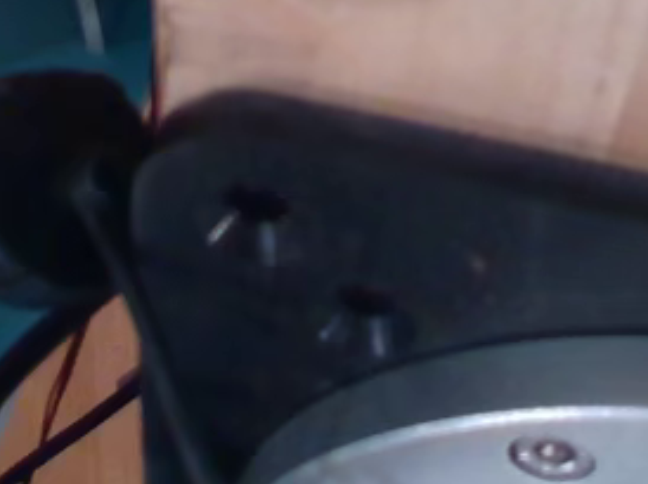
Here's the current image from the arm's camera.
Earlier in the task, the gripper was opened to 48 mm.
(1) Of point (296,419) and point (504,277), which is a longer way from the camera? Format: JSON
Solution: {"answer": "point (296,419)"}
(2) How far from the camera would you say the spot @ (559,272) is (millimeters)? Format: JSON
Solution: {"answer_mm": 140}
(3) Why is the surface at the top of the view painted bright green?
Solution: It isn't green; that surface is a light tan, wood-like colour.
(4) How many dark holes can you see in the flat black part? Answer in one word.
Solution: Two
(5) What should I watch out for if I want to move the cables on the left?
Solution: Move them gently and avoid pulling or snagging them on the nearby parts.
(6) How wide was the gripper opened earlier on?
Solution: It was opened to 48 mm.
